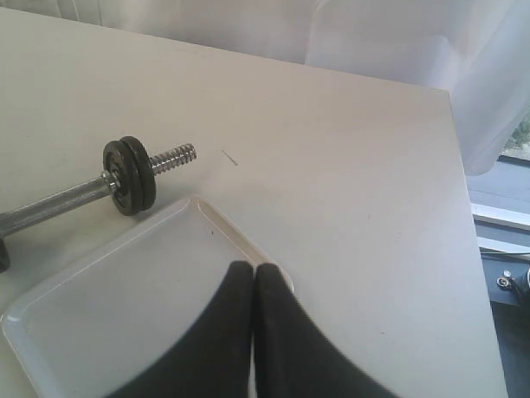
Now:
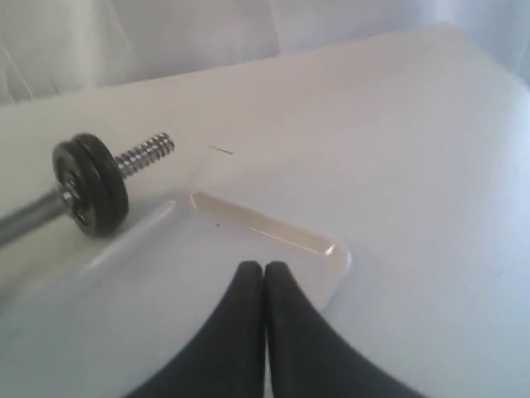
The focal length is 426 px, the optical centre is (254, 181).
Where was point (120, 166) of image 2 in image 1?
[153, 166]
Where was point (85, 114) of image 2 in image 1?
[124, 64]
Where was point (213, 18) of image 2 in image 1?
[259, 10]
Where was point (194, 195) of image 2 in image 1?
[200, 201]
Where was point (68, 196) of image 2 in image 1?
[112, 184]
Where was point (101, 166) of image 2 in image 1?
[143, 177]
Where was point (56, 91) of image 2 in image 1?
[100, 20]
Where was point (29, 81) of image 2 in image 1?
[78, 3]
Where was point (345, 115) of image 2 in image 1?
[335, 158]
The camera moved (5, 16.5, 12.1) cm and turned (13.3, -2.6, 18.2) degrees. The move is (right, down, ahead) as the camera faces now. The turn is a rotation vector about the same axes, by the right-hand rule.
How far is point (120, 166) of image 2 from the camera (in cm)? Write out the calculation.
Match in image 1: (153, 166)
Lens distortion: small
With the camera's turn undone = (153, 166) rotated by (-13.3, 2.6, -18.2) degrees = (187, 294)
Parallax in y = 294 - 166 = 128 px
Pixels from centre = 294 - 181 = 113 px
Depth = (focal length * move down - pixels from centre * move ahead) / parallax = (426 * 16.5 - 113 * 12.1) / 128 = (7029 - 1367.3) / 128 = 5661.7 / 128 = 44.2 cm
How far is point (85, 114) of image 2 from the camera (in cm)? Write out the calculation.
Match in image 1: (124, 64)
Lens distortion: small
With the camera's turn undone = (124, 64) rotated by (-13.3, 2.6, -18.2) degrees = (134, 206)
Parallax in y = 206 - 114 = 92 px
Pixels from centre = 206 - 181 = 25 px
Depth = (focal length * move down - pixels from centre * move ahead) / parallax = (426 * 16.5 - 25 * 12.1) / 92 = (7029 - 302.5) / 92 = 6726.5 / 92 = 73.1 cm
